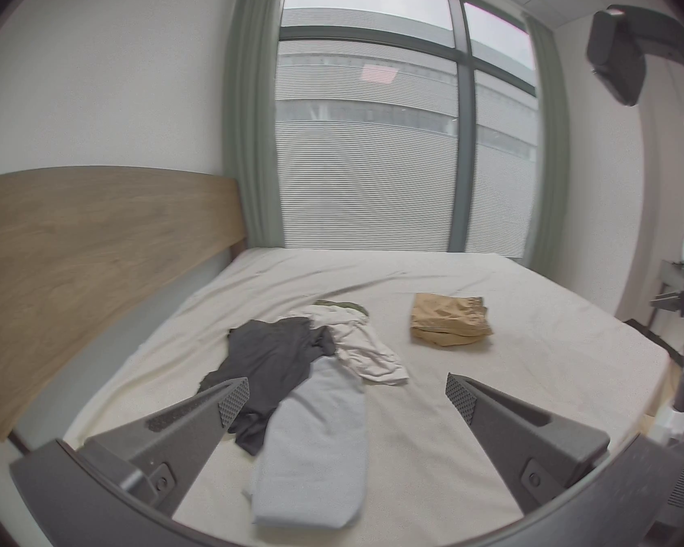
Compare the surface at (x=204, y=198) with the surface at (x=478, y=339): which one is closer to the camera?
That's the surface at (x=478, y=339).
How much is the distance from the surface at (x=362, y=141) to the surface at (x=204, y=198) in feet?
Straight line: 4ft.
The surface at (x=334, y=217) — depth in feet?
Roughly 5ft.
In this picture, how far from the camera is the surface at (x=238, y=225) in feet?
It's 4ft away.
From the camera, how far is the surface at (x=362, y=141) in feet?
About 4ft.
How far from the camera would you say the surface at (x=381, y=256) is in feet?
The surface at (x=381, y=256) sits about 4ft away.
